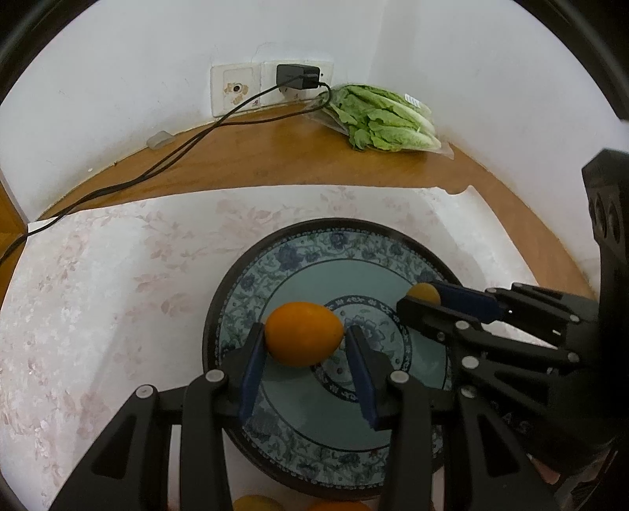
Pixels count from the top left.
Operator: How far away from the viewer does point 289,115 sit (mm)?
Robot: 273 millimeters
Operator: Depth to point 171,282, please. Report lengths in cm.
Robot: 14.5 centimeters
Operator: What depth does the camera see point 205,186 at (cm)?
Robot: 21.5 centimeters
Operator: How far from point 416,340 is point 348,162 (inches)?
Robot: 8.7 inches
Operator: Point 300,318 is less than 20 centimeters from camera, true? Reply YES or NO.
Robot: YES
